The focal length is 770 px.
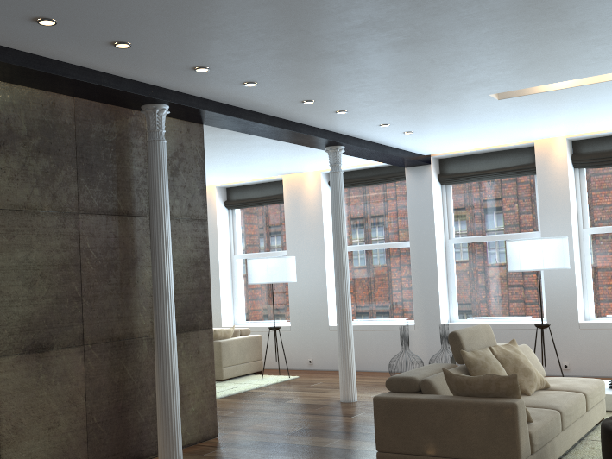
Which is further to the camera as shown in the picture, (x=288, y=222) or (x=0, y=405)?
(x=288, y=222)

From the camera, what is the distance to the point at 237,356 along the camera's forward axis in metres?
11.0

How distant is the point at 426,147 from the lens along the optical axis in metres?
9.86

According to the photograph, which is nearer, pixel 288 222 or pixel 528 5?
pixel 528 5

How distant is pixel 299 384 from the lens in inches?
401

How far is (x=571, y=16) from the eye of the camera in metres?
4.91

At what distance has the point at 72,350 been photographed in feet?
18.6

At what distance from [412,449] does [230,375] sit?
6068 mm

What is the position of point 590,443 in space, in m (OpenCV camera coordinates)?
(2.22, 1.66, 5.96)

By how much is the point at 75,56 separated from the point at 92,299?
6.08 ft

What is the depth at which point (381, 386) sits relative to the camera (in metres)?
9.57

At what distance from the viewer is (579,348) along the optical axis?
9.54m

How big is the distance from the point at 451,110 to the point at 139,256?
3.41 meters

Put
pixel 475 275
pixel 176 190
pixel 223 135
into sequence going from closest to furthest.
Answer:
pixel 176 190 → pixel 223 135 → pixel 475 275

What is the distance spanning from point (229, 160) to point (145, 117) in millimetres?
3526

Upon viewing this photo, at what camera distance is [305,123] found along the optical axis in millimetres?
7875

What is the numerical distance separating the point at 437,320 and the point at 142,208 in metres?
5.42

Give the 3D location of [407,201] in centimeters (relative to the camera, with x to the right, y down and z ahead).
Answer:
(144, -40, 1084)

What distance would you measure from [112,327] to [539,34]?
3847 mm

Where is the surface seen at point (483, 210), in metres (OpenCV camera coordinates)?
(2.46, -0.26, 10.63)

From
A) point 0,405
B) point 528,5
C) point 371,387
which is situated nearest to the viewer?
point 528,5

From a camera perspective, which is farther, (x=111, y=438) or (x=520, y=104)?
(x=520, y=104)

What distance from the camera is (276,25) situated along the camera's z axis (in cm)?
476
